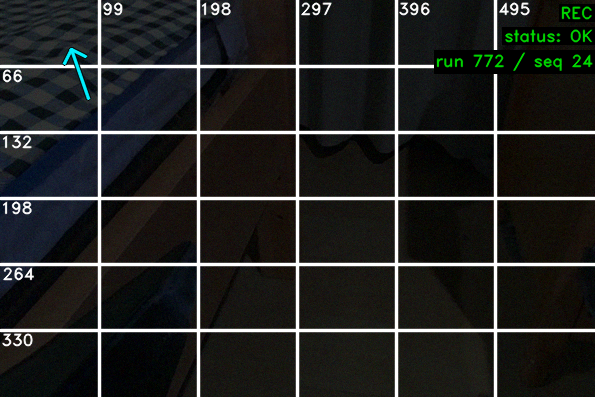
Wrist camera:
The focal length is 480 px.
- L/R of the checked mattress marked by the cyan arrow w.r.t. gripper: Left.
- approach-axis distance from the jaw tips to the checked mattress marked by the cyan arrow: 0.21 m.
